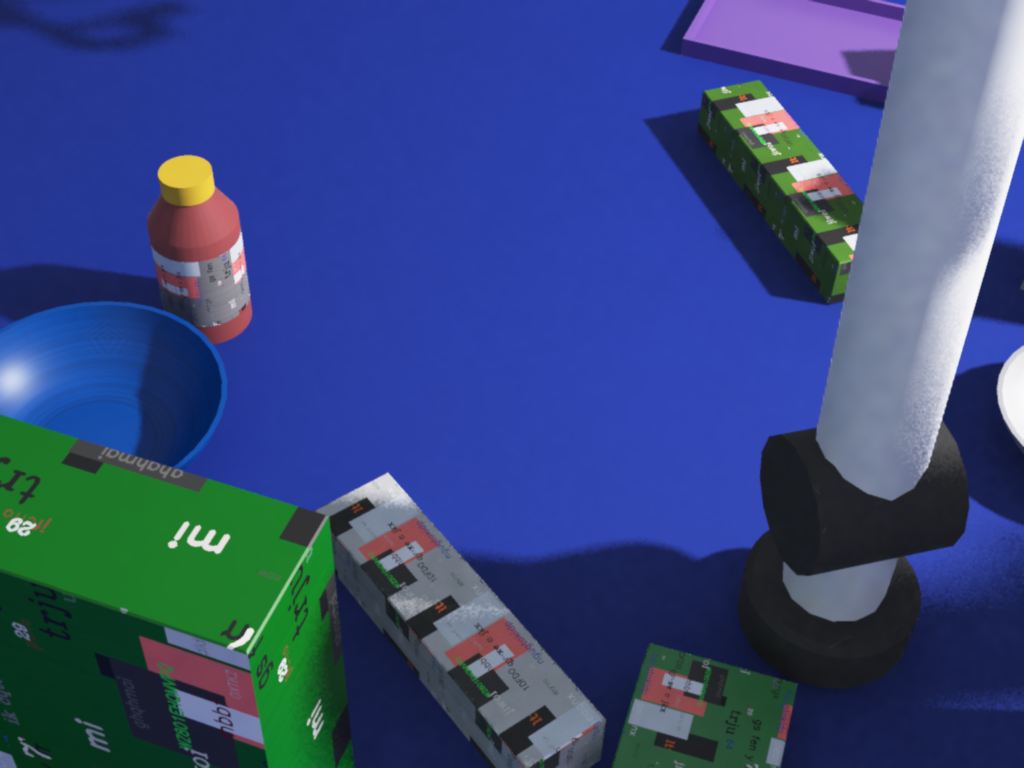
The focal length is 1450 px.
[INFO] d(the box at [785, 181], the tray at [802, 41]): 22.8 cm
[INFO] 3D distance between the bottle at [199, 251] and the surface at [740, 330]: 33.2 cm
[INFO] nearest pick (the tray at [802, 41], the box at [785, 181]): The box
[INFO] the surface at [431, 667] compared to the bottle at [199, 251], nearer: The surface at [431, 667]
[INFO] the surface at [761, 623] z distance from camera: 71.6 cm
